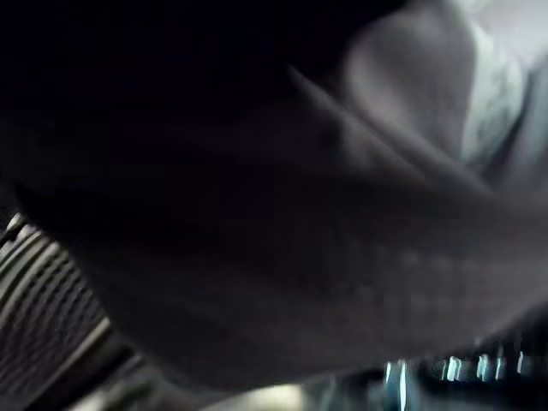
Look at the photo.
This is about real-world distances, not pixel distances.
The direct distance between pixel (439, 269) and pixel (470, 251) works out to 1.0 cm.
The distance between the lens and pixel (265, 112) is 6.8 cm.
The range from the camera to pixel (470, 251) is 7.5 cm.
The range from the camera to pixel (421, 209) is 7.6 cm.
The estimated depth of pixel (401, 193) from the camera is 7.6 cm.
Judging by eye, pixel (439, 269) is 7.4 cm from the camera.
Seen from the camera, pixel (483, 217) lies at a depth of 7.7 cm.
